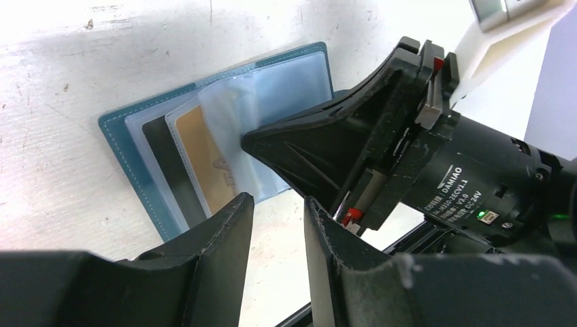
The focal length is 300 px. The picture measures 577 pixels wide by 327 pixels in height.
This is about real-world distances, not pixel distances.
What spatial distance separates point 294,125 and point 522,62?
0.47m

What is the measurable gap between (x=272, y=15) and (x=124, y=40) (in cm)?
9.5

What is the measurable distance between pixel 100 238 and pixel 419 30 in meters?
0.32

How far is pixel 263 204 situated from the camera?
0.803ft

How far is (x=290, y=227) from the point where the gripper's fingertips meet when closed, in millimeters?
128

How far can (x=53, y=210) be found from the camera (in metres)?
0.16

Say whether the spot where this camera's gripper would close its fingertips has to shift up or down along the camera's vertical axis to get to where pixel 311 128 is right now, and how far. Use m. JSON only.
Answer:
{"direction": "up", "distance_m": 0.039}

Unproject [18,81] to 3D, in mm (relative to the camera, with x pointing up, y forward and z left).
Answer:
(41, 138, 127)

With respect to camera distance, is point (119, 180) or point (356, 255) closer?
point (356, 255)

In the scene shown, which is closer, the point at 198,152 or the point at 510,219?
the point at 510,219

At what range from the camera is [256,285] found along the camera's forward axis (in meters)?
0.27

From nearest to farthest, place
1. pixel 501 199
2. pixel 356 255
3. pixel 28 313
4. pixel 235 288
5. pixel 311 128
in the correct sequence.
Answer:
pixel 28 313 → pixel 356 255 → pixel 235 288 → pixel 501 199 → pixel 311 128

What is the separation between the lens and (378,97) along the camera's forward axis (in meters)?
0.14

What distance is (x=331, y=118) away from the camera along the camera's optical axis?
15.4 cm

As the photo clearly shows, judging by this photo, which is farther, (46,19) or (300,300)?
(300,300)

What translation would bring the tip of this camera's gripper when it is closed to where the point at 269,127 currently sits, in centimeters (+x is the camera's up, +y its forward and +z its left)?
(4.2, 4.1, 0.6)

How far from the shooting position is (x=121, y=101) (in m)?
0.16

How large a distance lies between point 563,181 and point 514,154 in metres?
0.02

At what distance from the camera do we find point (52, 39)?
0.459ft

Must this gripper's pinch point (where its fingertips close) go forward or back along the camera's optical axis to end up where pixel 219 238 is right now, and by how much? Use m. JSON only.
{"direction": "back", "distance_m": 0.062}

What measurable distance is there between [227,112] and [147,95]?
5.1 cm

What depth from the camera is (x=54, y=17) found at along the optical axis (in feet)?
0.45

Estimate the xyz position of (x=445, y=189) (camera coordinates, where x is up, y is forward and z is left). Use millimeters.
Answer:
(-10, 140, -76)

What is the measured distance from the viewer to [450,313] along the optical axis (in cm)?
2.9

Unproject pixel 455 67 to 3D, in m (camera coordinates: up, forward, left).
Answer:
(0.045, 0.131, -0.076)

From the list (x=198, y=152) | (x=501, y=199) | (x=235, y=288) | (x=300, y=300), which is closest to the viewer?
(x=235, y=288)
